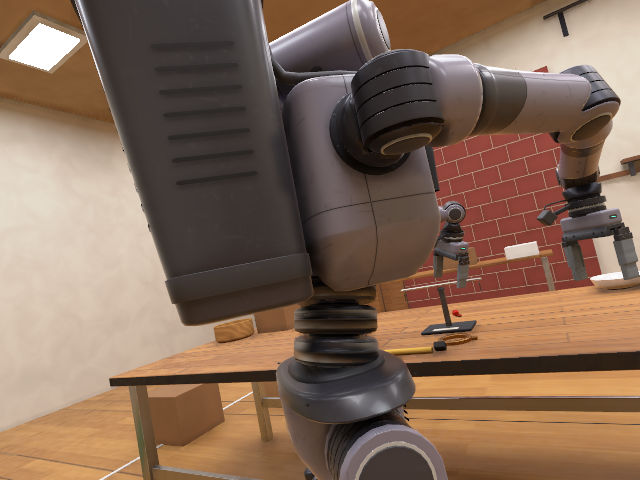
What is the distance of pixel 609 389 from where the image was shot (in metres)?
2.270

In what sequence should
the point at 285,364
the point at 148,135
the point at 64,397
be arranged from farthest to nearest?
the point at 64,397 > the point at 285,364 > the point at 148,135

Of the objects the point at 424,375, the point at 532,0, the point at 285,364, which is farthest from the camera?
the point at 532,0

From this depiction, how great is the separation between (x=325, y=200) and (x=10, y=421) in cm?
563.2

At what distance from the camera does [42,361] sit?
4.692m

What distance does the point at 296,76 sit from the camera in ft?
1.688

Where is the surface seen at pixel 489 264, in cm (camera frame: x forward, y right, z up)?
(375.7, 168.9, -24.4)

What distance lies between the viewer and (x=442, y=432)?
216.6 cm

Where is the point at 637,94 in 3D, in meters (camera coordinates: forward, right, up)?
(4.808, 4.048, 1.855)

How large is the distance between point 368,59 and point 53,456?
3.935 meters

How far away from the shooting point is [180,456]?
2.579m

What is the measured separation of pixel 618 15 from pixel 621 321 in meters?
5.781

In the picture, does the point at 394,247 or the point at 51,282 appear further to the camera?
the point at 51,282

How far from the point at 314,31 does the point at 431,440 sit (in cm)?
216.4

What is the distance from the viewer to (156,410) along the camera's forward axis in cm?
287.5

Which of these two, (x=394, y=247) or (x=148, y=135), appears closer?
(x=148, y=135)

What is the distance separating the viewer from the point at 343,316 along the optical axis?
552mm

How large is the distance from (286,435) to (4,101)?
5562 millimetres

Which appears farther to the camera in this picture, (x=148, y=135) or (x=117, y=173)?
(x=117, y=173)

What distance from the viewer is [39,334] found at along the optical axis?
4726 mm

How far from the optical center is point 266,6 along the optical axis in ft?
14.061

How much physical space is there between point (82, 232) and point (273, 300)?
19.644ft

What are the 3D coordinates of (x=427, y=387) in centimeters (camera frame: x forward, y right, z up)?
(291.3, 83.0, -113.9)
